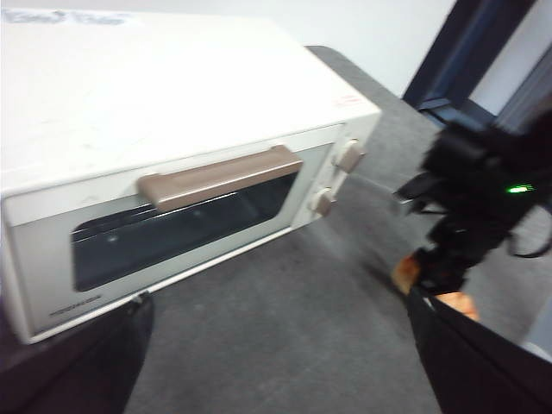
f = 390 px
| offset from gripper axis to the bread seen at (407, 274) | right by 0.157 meters / down by 0.183 meters |
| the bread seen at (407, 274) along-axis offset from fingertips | 0.332 meters |
